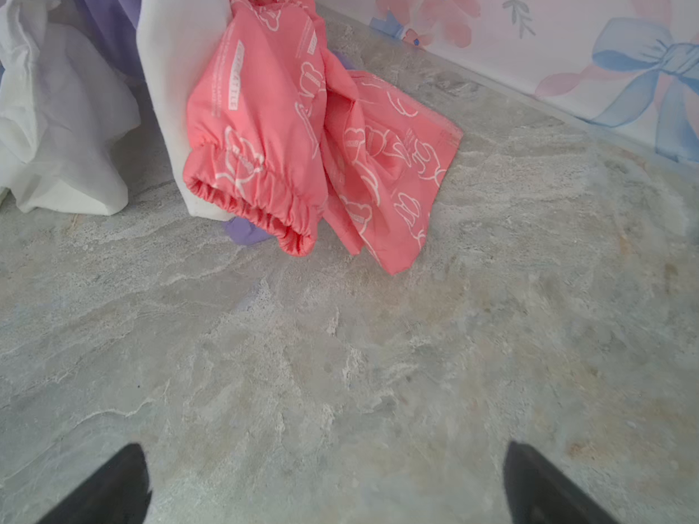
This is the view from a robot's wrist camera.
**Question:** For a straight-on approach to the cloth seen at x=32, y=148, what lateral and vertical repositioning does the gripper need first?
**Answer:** Left by 25.3cm and up by 1.4cm.

